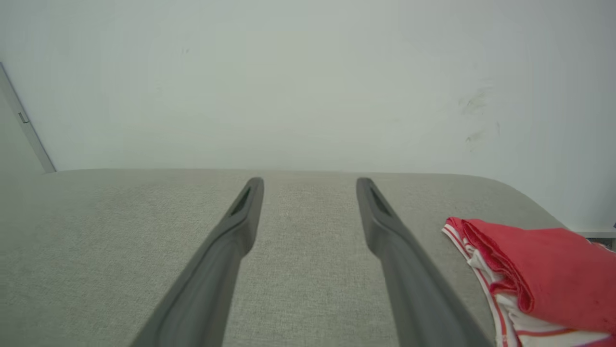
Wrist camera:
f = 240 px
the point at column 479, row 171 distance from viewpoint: 63.5 centimetres
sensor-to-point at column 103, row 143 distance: 76.6 centimetres
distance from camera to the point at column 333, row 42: 55.3 centimetres
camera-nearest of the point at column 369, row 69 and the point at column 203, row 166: the point at column 369, row 69
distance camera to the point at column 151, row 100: 67.7 centimetres
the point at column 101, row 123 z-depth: 73.3 centimetres
